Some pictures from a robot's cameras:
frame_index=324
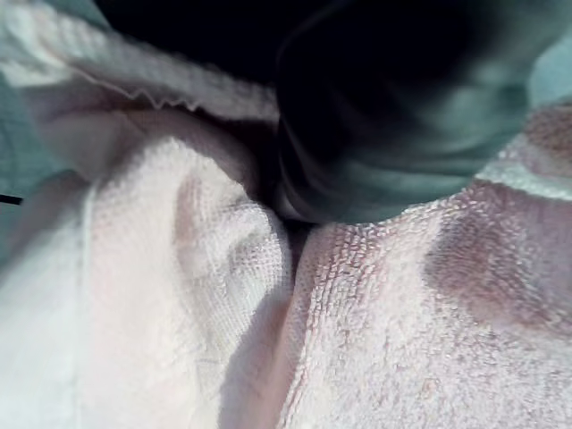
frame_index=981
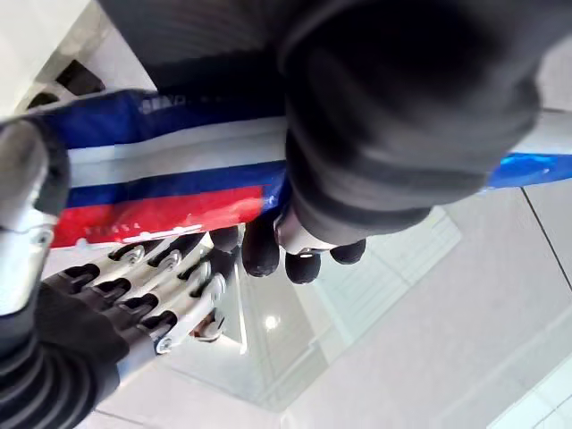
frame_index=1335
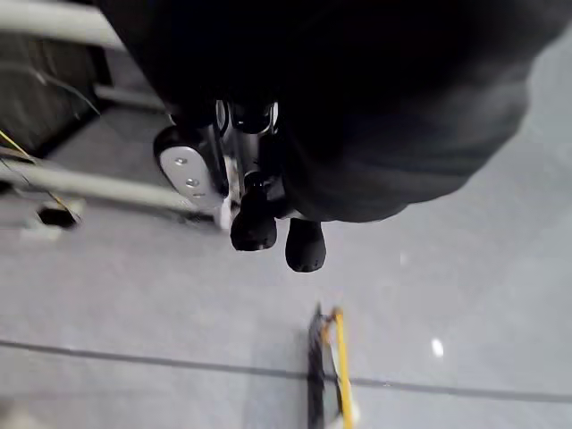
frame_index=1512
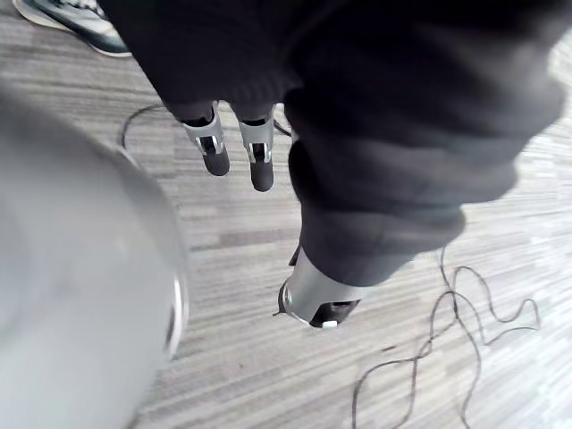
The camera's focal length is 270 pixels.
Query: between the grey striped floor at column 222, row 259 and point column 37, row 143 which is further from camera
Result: the grey striped floor at column 222, row 259
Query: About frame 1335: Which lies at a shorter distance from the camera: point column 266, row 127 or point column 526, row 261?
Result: point column 266, row 127
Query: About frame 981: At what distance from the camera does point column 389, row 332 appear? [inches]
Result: 32.7 inches
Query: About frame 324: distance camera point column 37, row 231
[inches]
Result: 3.4 inches
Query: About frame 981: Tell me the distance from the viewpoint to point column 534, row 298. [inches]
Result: 33.8 inches
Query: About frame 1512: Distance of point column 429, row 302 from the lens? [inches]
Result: 36.6 inches
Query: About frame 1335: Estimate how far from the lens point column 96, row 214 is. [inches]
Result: 30.1 inches
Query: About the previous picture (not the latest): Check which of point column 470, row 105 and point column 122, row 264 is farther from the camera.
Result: point column 122, row 264
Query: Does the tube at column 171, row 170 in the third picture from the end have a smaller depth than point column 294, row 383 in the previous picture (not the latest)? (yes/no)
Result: yes
